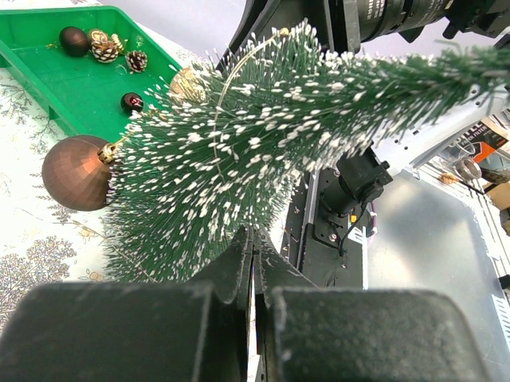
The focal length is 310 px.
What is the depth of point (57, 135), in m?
0.46
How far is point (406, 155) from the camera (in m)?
0.49
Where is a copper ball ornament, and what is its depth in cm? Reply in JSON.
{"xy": [75, 43], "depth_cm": 54.4}
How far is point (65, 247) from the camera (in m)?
0.38
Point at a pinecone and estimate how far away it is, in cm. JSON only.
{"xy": [135, 59], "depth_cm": 59.1}
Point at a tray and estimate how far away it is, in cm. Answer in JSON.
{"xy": [80, 91], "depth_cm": 52.7}
